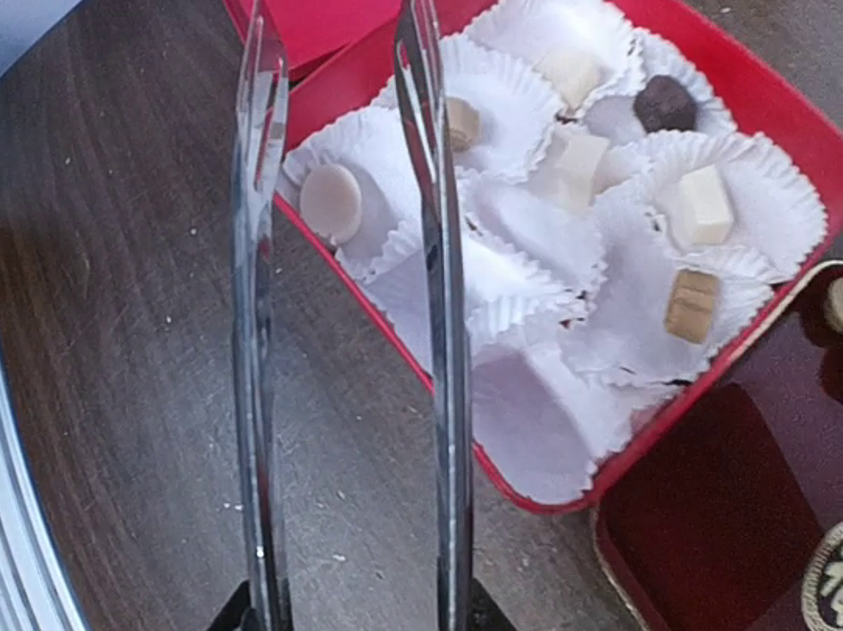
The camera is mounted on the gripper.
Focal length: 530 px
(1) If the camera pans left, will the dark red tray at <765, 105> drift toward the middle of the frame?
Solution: No.
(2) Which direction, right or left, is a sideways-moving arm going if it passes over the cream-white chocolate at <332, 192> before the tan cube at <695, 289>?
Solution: Right.
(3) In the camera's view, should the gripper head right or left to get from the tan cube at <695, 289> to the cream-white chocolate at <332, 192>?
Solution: Left.
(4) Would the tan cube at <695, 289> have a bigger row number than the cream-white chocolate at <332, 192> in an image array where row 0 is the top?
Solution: Yes.
